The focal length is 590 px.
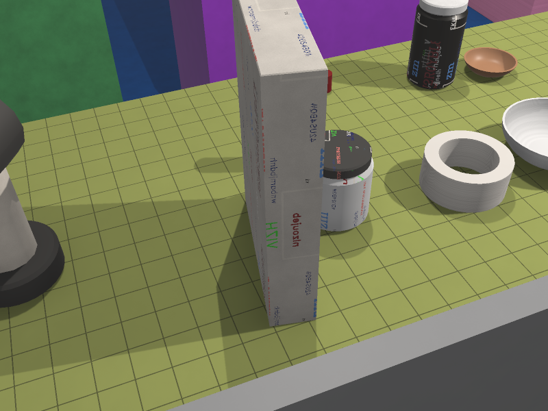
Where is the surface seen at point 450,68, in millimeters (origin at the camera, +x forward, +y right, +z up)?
(949, 282, 218)

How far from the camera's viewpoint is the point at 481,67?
1017 millimetres

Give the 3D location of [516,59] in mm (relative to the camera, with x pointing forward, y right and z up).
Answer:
(997, 406, 244)

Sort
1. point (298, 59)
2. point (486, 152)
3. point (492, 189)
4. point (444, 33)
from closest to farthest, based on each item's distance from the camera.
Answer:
point (298, 59) < point (492, 189) < point (486, 152) < point (444, 33)

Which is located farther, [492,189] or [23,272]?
[492,189]

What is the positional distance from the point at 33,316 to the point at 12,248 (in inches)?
3.04

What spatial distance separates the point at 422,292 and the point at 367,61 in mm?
523

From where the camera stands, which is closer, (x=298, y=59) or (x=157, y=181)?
(x=298, y=59)

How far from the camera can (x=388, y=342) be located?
12.69 inches

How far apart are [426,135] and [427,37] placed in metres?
0.159

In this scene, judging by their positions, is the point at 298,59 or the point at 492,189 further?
the point at 492,189

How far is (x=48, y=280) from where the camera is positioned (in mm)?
664

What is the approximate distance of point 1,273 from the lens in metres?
0.646

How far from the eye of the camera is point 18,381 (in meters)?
0.588

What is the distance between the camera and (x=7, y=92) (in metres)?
1.970

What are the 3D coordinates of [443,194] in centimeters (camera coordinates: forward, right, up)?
(75.2, 21.5, 1.4)

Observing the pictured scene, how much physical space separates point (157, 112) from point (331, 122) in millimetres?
273

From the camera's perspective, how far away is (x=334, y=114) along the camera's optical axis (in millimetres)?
925

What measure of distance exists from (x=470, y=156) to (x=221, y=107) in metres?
0.388

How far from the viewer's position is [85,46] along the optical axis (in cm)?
197.0

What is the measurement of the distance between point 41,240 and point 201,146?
0.277 m

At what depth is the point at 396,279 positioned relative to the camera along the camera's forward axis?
2.219 ft

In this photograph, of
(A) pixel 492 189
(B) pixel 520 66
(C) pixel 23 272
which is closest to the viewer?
(C) pixel 23 272
